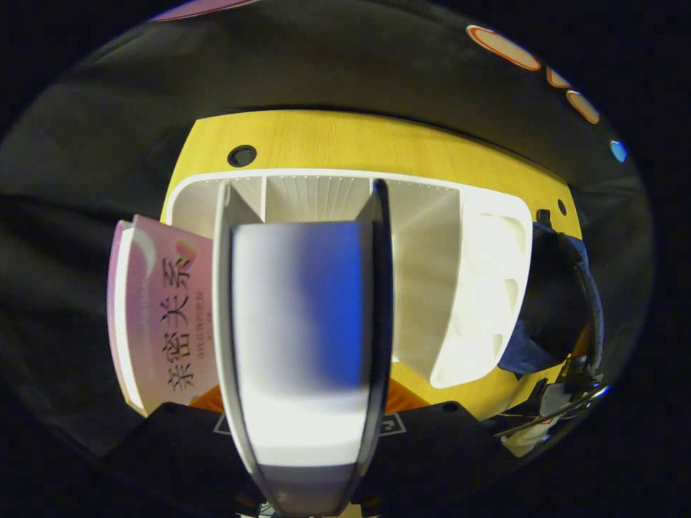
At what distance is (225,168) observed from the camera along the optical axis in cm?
32.3

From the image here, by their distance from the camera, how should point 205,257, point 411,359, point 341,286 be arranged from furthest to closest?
point 411,359 → point 205,257 → point 341,286

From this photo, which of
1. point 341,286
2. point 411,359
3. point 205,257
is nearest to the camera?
point 341,286

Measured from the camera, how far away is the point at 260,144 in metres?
0.337

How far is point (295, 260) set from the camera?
0.229 feet

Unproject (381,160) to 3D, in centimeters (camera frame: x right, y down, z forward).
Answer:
(6.8, -19.7, 37.1)

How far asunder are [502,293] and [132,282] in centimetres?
32.3

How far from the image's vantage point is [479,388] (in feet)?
1.248

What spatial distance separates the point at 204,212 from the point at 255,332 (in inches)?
7.16

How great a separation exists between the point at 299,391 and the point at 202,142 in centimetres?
46.1

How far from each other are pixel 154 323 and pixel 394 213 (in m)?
0.257

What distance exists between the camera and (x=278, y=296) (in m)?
0.068

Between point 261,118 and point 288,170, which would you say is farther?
point 261,118

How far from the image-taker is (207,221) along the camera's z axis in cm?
20.1

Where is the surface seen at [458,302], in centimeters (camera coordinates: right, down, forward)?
(10.8, 4.5, 19.6)

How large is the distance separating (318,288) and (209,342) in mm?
153

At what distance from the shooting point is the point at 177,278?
0.126 m

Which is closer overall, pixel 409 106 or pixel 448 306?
pixel 448 306

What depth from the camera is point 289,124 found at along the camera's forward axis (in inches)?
13.69

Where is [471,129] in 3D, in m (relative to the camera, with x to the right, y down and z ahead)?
(0.277, -0.303, 0.358)

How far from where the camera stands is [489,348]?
0.695 ft

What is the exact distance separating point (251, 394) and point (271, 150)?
395 millimetres
